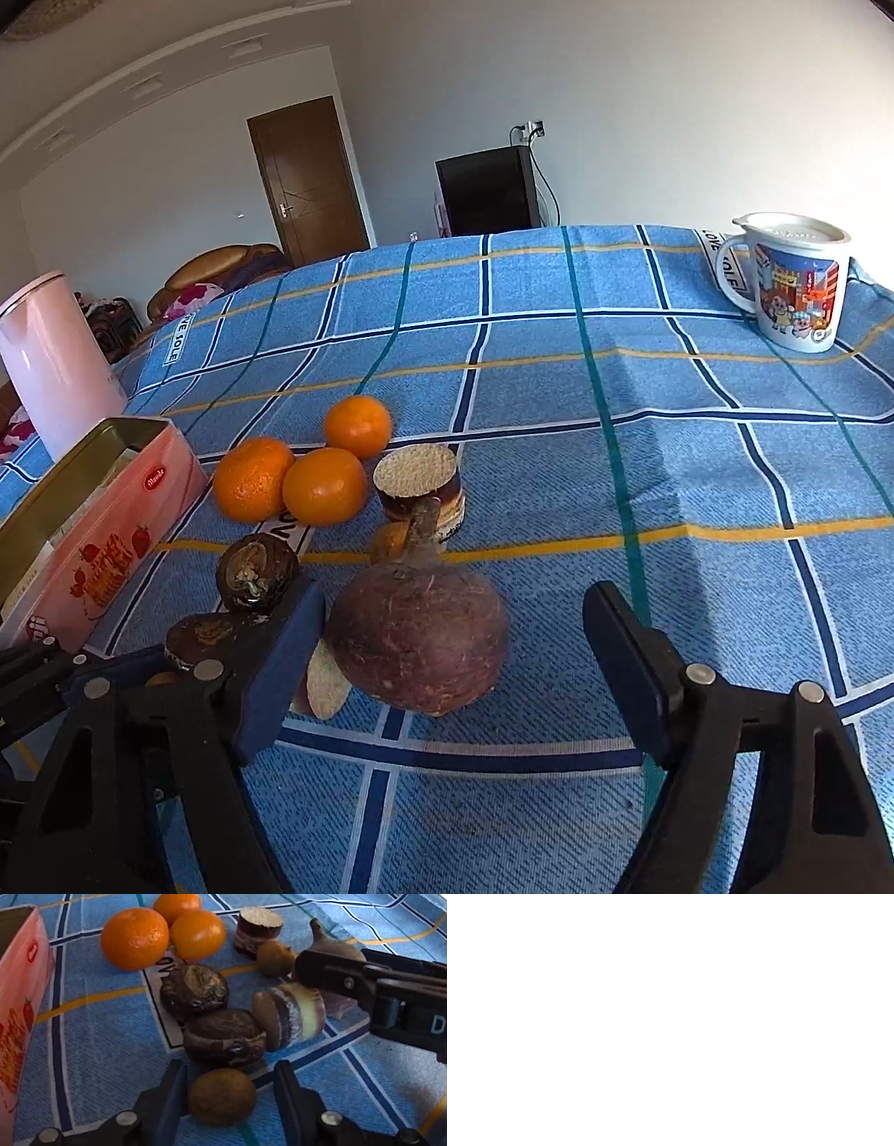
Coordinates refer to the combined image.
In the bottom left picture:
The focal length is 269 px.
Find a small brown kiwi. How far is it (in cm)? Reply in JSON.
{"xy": [223, 1097], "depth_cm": 10.1}
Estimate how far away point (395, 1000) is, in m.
0.075
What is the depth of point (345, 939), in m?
0.234
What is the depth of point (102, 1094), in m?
0.109
